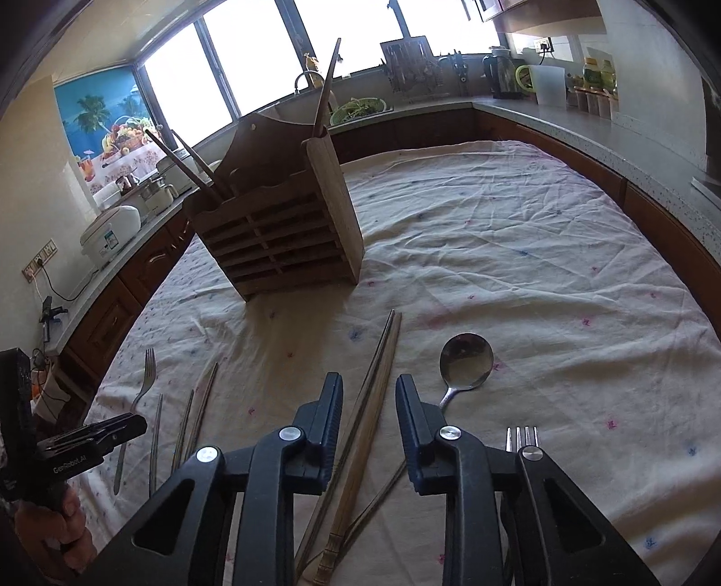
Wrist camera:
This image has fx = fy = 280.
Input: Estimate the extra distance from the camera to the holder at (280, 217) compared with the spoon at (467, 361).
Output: about 59 mm
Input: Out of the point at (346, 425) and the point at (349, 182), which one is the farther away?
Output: the point at (349, 182)
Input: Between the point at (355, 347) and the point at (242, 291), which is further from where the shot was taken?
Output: the point at (242, 291)
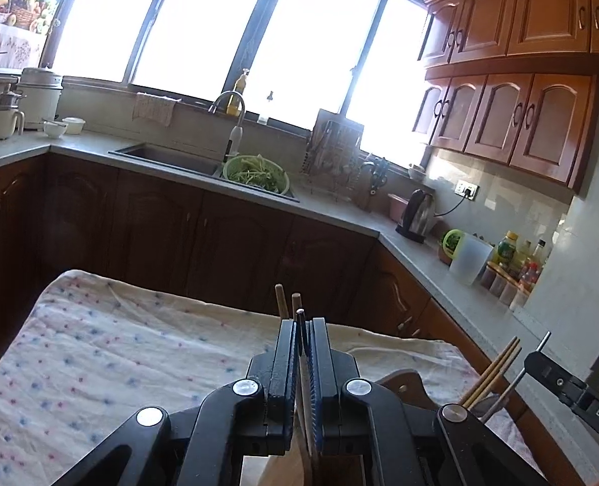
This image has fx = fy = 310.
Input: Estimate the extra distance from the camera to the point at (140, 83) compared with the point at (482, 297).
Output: about 609 mm
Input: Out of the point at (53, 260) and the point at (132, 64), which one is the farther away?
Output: the point at (132, 64)
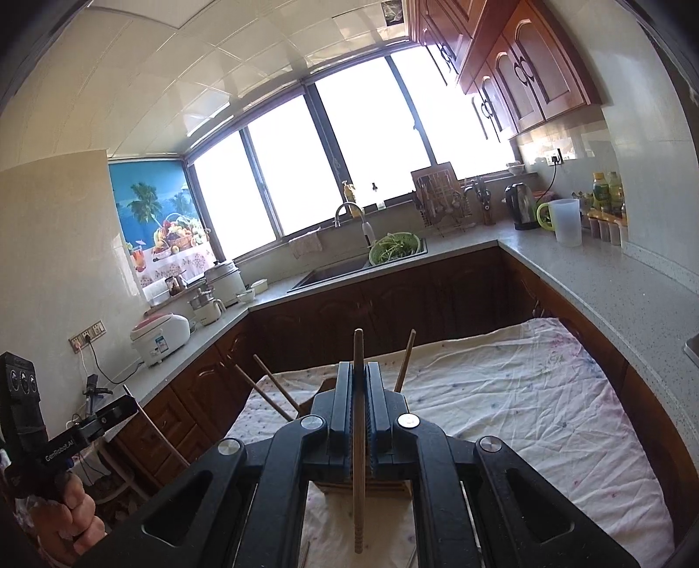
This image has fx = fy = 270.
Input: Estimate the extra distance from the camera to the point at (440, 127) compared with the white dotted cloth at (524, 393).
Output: about 1180 mm
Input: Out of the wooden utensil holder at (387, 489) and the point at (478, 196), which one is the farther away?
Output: the point at (478, 196)
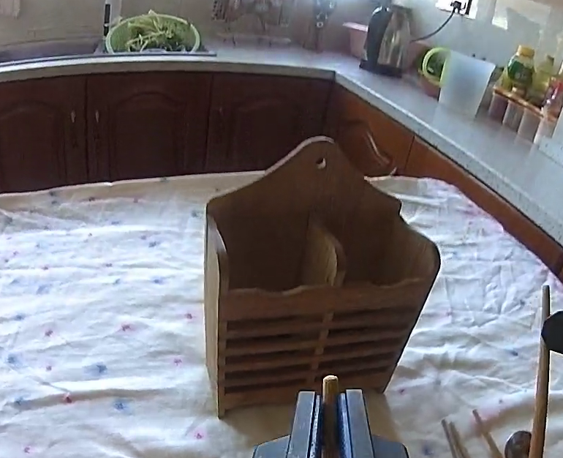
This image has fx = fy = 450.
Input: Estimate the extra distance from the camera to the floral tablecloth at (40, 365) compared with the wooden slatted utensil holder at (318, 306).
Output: about 43 mm
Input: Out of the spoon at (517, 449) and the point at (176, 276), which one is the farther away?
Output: the point at (176, 276)
